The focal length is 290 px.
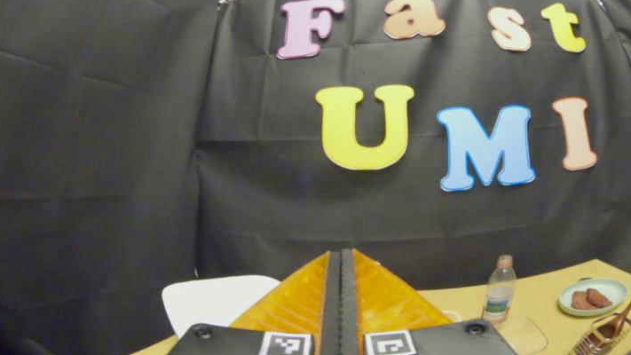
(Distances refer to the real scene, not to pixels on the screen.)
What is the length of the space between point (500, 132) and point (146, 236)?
135.2 cm

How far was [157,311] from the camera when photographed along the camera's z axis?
2.908 ft

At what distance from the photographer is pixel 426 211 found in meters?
0.91

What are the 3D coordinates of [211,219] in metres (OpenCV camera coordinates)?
(-0.415, 0.204, 1.083)

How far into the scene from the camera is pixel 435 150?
2.978 feet

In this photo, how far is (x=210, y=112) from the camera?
1.14 meters

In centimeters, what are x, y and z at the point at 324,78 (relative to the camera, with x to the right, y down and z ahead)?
(3.1, -42.6, 101.6)

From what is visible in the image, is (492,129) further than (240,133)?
No

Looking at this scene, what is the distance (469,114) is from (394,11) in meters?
0.58

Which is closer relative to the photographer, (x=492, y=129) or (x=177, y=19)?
(x=492, y=129)

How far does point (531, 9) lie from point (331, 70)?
3.234ft

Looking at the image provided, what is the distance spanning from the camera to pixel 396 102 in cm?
93.8

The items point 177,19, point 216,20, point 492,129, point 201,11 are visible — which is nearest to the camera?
point 492,129

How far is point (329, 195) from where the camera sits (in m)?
0.99

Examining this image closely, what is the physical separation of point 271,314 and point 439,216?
0.92 m

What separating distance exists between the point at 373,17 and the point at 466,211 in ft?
3.09

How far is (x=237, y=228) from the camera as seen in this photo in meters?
1.05

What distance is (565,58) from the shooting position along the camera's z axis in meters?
0.71

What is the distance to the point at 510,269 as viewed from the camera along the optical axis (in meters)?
0.45

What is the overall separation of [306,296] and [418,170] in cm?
89.2

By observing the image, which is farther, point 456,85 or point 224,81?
point 224,81

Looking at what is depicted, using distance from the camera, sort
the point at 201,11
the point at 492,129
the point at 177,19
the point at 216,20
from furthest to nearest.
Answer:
1. the point at 216,20
2. the point at 201,11
3. the point at 177,19
4. the point at 492,129

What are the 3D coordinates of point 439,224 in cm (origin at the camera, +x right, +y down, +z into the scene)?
(41.7, 19.6, 89.7)
